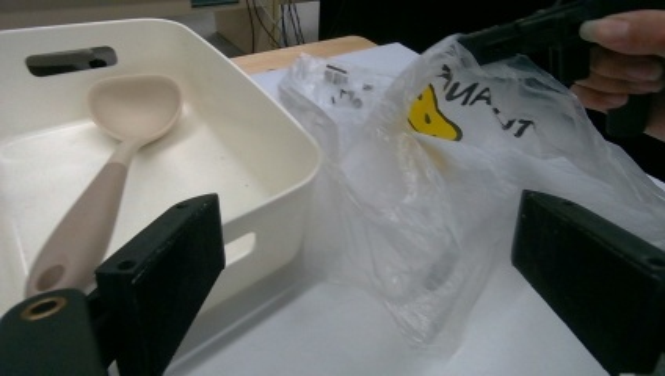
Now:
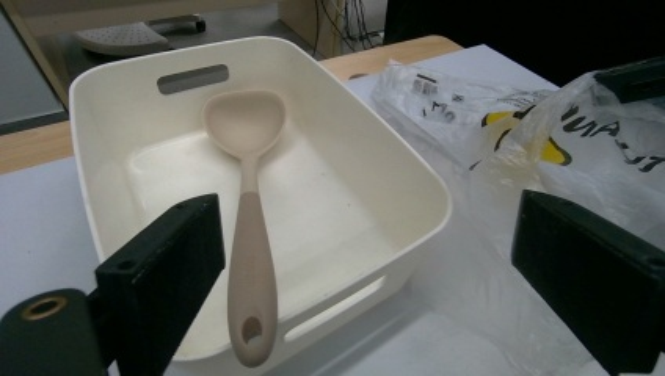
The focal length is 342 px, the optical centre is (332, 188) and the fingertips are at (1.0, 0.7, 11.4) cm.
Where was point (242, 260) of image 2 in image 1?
[71, 217]
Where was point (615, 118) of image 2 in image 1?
[483, 82]
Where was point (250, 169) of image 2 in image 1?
[125, 148]
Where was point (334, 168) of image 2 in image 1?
[234, 150]
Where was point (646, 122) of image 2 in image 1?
[506, 83]
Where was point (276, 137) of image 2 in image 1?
[171, 121]
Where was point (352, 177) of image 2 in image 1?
[249, 157]
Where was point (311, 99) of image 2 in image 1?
[206, 82]
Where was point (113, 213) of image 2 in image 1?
out of view
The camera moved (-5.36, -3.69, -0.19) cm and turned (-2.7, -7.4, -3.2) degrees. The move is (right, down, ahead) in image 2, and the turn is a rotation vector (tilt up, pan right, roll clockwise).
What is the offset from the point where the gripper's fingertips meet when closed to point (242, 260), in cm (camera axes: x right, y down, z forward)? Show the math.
Same point in image 1: (71, 217)
Lens distortion: small
With the camera's turn undone = (71, 217) rotated by (2.7, 7.4, 3.2) degrees = (135, 187)
Disparity in x = 135 - 242 = -107 px
Pixels from centre = 135 - 332 = -197 px
Depth = (focal length × move right - pixels from centre × move ahead) / disparity = (342 × (-5.36) - (-197) × (-0.19)) / (-107) = (-1833.12 - 37.43) / (-107) = -1870.55 / (-107) = 17.5 cm
Right of the camera = (x - centre x) × depth / focal length = (242 - 332) × 17.5 / 342 = -4.6 cm
Down from the camera = (y - centre y) × depth / focal length = (260 - 188) × 17.5 / 342 = 3.7 cm
Offset = (right, down, depth) - fingertips = (-4.6, 3.7, 17.5) - (1.0, 0.7, 11.4) = (-5.6, 3.0, 6.1) cm
Between the fingers? no
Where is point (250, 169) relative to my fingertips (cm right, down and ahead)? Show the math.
Same point in image 1: (125, 148)
Lens distortion: small
With the camera's turn undone = (125, 148) rotated by (2.7, 7.4, 3.2) degrees = (183, 125)
Disparity in x = 183 - 250 = -67 px
Pixels from centre = 183 - 332 = -149 px
Depth = (focal length × move right - pixels from centre × move ahead) / disparity = (342 × (-5.36) - (-149) × (-0.19)) / (-67) = (-1833.12 - 28.31) / (-67) = -1861.43 / (-67) = 27.8 cm
Right of the camera = (x - centre x) × depth / focal length = (250 - 332) × 27.8 / 342 = -6.7 cm
Down from the camera = (y - centre y) × depth / focal length = (169 - 188) × 27.8 / 342 = -1.5 cm
Offset = (right, down, depth) - fingertips = (-6.7, -1.5, 27.8) - (1.0, 0.7, 11.4) = (-7.7, -2.2, 16.4) cm
Between the fingers? no
